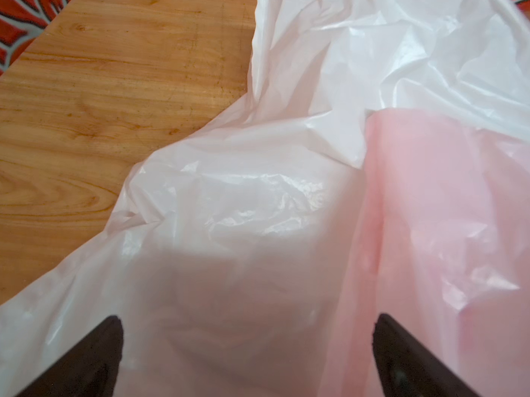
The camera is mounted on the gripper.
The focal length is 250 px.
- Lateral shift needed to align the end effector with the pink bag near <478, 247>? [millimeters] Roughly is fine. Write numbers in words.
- Right: ninety-two millimetres
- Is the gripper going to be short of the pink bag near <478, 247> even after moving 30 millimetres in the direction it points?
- No
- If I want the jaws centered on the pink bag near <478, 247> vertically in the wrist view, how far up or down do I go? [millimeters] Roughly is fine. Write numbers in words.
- Up: twenty-one millimetres
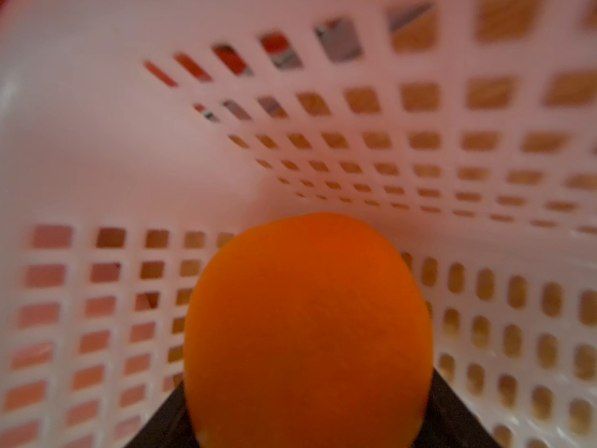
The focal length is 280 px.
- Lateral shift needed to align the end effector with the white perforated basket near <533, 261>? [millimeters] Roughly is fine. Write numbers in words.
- Right: seventy-five millimetres
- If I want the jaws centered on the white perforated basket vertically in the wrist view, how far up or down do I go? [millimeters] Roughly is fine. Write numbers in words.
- Up: twenty-nine millimetres
